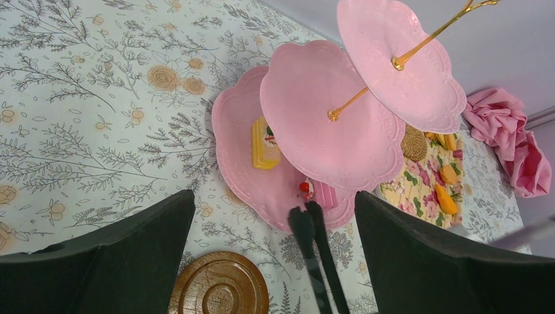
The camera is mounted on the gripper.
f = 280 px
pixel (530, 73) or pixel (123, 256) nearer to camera pixel (123, 256)
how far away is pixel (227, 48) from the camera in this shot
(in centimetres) 44.4 cm
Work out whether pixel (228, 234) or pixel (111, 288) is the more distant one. pixel (228, 234)
